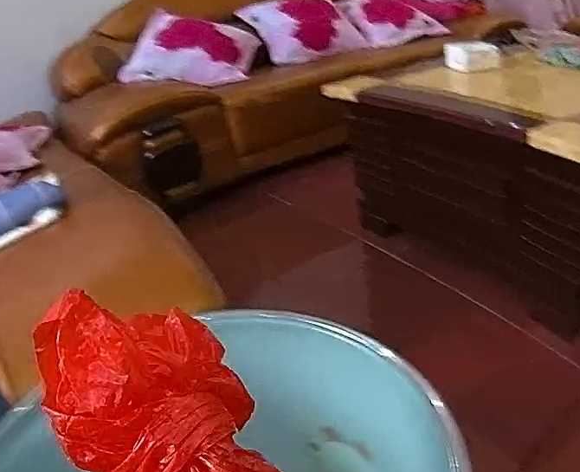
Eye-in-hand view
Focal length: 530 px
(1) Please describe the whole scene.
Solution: This looks like a living room with brown sofas, patterned cushions and a large low table on a shiny dark red floor. In the foreground, a crumpled red bag is at a pale blue-green round container. A small white box sits on the table.
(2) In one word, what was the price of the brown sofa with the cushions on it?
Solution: Unknown
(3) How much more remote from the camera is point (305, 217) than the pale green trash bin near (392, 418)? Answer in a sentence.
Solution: Point (305, 217) sits deeper in the scene than the pale green trash bin near (392, 418), by 154.0 cm.
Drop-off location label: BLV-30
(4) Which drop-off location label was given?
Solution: The label is BLV-30.
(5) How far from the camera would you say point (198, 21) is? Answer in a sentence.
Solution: As far as I can tell, point (198, 21) is 223.2 cm from the camera.
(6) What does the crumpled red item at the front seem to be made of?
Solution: It seems to be made of thin plastic.
